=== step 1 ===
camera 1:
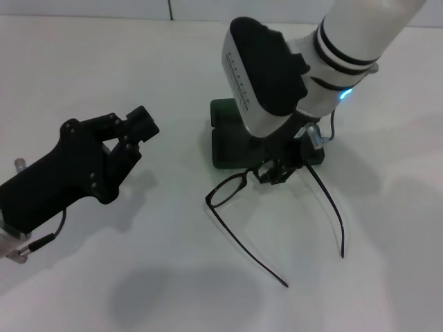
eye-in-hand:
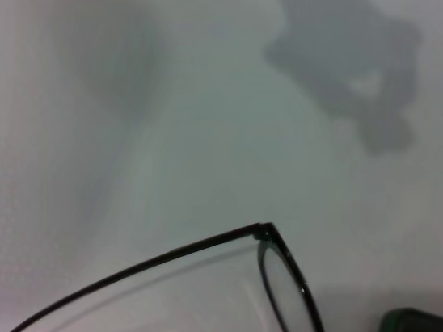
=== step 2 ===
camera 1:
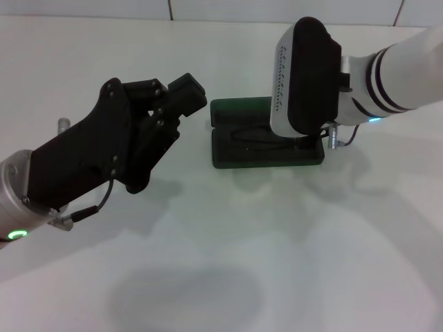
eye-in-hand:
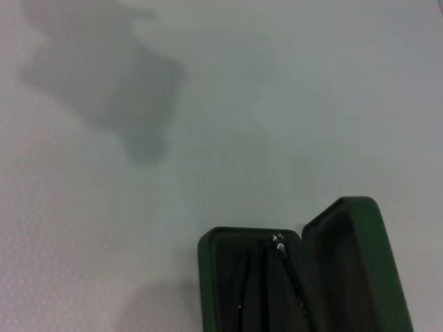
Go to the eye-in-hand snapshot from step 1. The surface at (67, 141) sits 30 cm from the camera.
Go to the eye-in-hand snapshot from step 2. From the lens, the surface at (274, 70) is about 36 cm away.
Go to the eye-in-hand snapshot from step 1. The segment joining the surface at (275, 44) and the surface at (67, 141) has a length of 15 cm.
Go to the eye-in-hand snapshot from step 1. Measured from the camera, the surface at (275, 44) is 33 cm away.
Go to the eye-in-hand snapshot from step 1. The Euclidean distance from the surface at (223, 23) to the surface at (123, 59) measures 7 cm.
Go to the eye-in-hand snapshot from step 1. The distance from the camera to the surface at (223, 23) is 33 cm.
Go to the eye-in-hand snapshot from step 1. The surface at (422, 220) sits 31 cm from the camera.
